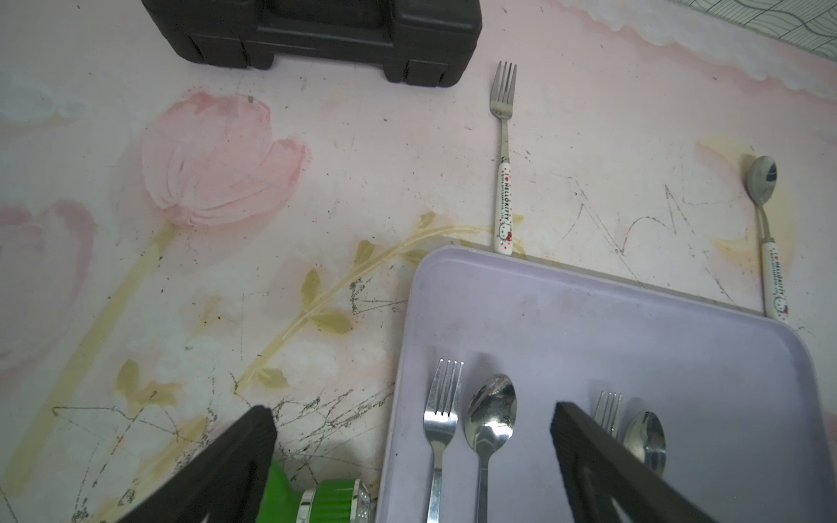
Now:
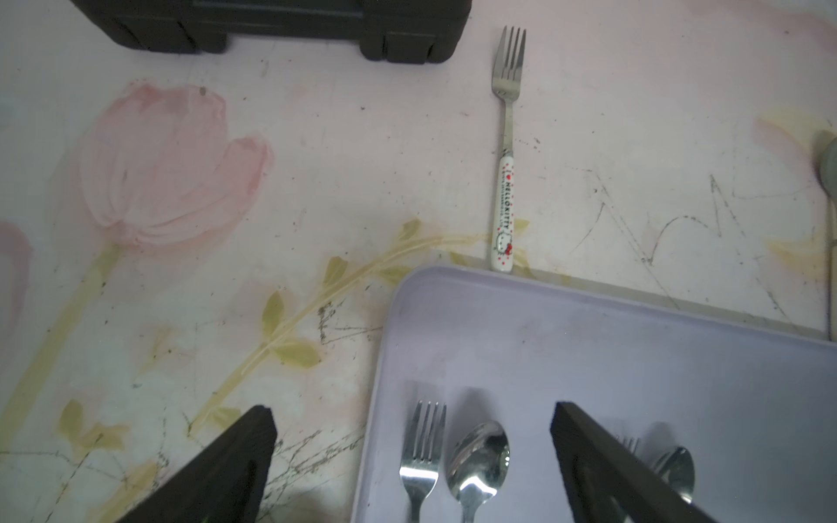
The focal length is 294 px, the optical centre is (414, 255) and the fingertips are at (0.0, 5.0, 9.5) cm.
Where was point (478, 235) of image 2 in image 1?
[483, 226]
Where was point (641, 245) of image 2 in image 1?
[614, 239]
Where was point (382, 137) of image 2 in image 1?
[401, 144]
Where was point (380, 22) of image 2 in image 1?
[405, 52]
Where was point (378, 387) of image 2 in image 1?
[404, 351]
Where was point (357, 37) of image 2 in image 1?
[383, 62]
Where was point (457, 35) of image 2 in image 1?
[464, 65]
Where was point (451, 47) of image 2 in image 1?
[458, 74]
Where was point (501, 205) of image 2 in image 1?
[502, 201]
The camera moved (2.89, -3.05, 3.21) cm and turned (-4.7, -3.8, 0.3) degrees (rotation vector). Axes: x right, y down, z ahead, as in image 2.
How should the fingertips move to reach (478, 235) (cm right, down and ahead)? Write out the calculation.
Same point in image 1: (483, 226)
Lens distortion: small
Without the rotation = (483, 226) rotated by (4.7, 3.8, -0.3) degrees = (505, 200)
Parallax in y = 200 - 235 = -35 px
Pixels from centre = 200 - 255 = -55 px
Depth = (focal length * move down - pixels from centre * move ahead) / parallax = (294 * (-3.05) - (-55) * 3.21) / (-35) = (-896.7 - (-176.55)) / (-35) = -720.15 / (-35) = 20.6 cm
Right of the camera = (x - centre x) * depth / focal length = (478 - 414) * 20.6 / 294 = 4.5 cm
Down from the camera = (y - centre y) * depth / focal length = (235 - 255) * 20.6 / 294 = -1.4 cm
From the fingertips = (right, down, depth) - fingertips = (4.5, -1.4, 20.6) - (0.0, 5.0, 9.5) = (4.5, -6.4, 11.1) cm
Between the fingers? no
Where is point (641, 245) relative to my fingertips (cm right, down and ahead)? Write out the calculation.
Same point in image 1: (614, 239)
Lens distortion: small
Without the rotation = (614, 239) rotated by (4.7, 3.8, -0.3) degrees = (646, 212)
Parallax in y = 212 - 245 = -33 px
Pixels from centre = 212 - 255 = -43 px
Depth = (focal length * move down - pixels from centre * move ahead) / parallax = (294 * (-3.05) - (-43) * 3.21) / (-33) = (-896.7 - (-138.03)) / (-33) = -758.67 / (-33) = 23.0 cm
Right of the camera ≈ 17.9 cm
Down from the camera ≈ -0.7 cm
From the fingertips = (right, down, depth) - fingertips = (17.9, -0.7, 23.0) - (0.0, 5.0, 9.5) = (17.9, -5.7, 13.5) cm
Between the fingers? no
